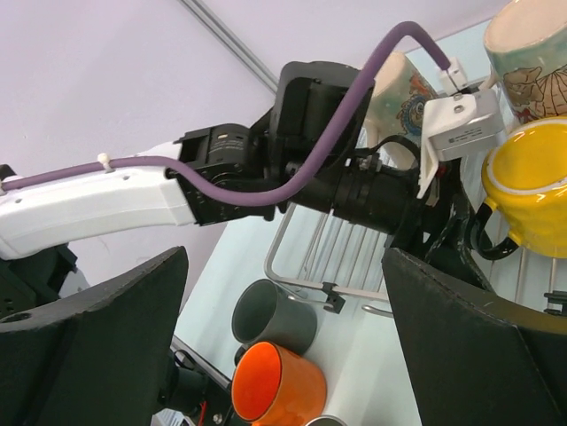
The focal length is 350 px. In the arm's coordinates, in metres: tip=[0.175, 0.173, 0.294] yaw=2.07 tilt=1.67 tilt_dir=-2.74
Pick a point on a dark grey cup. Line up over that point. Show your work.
Dark grey cup: at (290, 319)
Where the gripper would land: (520, 412)
Error right in the image ≈ -0.200 m
Error up in the image ≈ 0.141 m
Image right, in the arm's axes = (cos(yaw), sin(yaw)) = (cos(2.07), sin(2.07)) = (-0.479, 0.878)
Image up, in the arm's axes = (-sin(yaw), cos(yaw)) = (-0.878, -0.479)
Move = error right × image right + error up × image up = -0.200 × (-0.479, 0.878) + 0.141 × (-0.878, -0.479) = (-0.028, -0.243) m
New position = tip + move = (0.175, 0.173) + (-0.028, -0.243) = (0.147, -0.070) m
Length of the move = √((-0.028)² + (-0.243)²) = 0.245 m
Already lined up (within 0.02 m)? 0.245 ≥ 0.02, so no
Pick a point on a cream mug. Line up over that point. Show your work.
Cream mug: at (526, 35)
Where the gripper would land: (520, 412)
Error right in the image ≈ 0.155 m
Error up in the image ≈ 0.181 m
Image right, in the arm's axes = (cos(yaw), sin(yaw)) = (cos(2.07), sin(2.07)) = (-0.479, 0.878)
Image up, in the arm's axes = (-sin(yaw), cos(yaw)) = (-0.878, -0.479)
Move = error right × image right + error up × image up = 0.155 × (-0.479, 0.878) + 0.181 × (-0.878, -0.479) = (-0.233, 0.049) m
New position = tip + move = (0.175, 0.173) + (-0.233, 0.049) = (-0.058, 0.222) m
Length of the move = √((-0.233)² + 0.049²) = 0.238 m
Already lined up (within 0.02 m)? 0.238 ≥ 0.02, so no
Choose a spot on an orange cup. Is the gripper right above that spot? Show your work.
Orange cup: at (278, 386)
Where the gripper would land: (520, 412)
Error right in the image ≈ -0.196 m
Error up in the image ≈ 0.049 m
Image right, in the arm's axes = (cos(yaw), sin(yaw)) = (cos(2.07), sin(2.07)) = (-0.479, 0.878)
Image up, in the arm's axes = (-sin(yaw), cos(yaw)) = (-0.878, -0.479)
Move = error right × image right + error up × image up = -0.196 × (-0.479, 0.878) + 0.049 × (-0.878, -0.479) = (0.051, -0.196) m
New position = tip + move = (0.175, 0.173) + (0.051, -0.196) = (0.226, -0.023) m
Length of the move = √(0.051² + (-0.196)²) = 0.203 m
Lined up (within 0.02 m)? 0.203 ≥ 0.02, so no
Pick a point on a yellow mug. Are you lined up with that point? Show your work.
Yellow mug: at (524, 170)
Where the gripper would land: (520, 412)
Error right in the image ≈ 0.103 m
Error up in the image ≈ 0.116 m
Image right, in the arm's axes = (cos(yaw), sin(yaw)) = (cos(2.07), sin(2.07)) = (-0.479, 0.878)
Image up, in the arm's axes = (-sin(yaw), cos(yaw)) = (-0.878, -0.479)
Move = error right × image right + error up × image up = 0.103 × (-0.479, 0.878) + 0.116 × (-0.878, -0.479) = (-0.151, 0.035) m
New position = tip + move = (0.175, 0.173) + (-0.151, 0.035) = (0.024, 0.208) m
Length of the move = √((-0.151)² + 0.035²) = 0.155 m
Lined up (within 0.02 m)? 0.155 ≥ 0.02, so no
